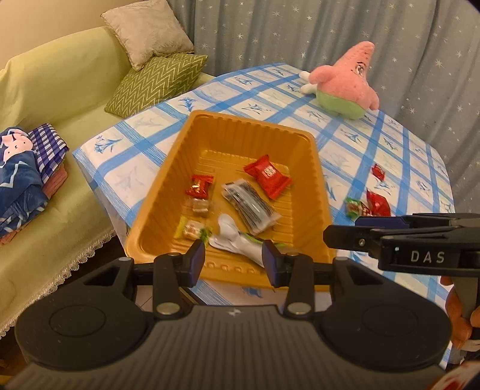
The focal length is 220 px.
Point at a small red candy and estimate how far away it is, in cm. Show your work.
Location: (265, 174)
Edges: (254, 162), (282, 190)
Span in pixels = √((282 - 254)² + (190 - 162)²) = 40 px
Physical span ≈ 6.2 cm
Distance from the camera = focal length × physical span / span in pixels = 220 × 6.2 / 40 = 34.1 cm
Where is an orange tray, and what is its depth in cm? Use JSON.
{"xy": [214, 144], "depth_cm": 38.4}
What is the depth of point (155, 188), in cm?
24.2
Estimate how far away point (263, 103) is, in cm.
54.6
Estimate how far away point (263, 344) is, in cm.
4.6
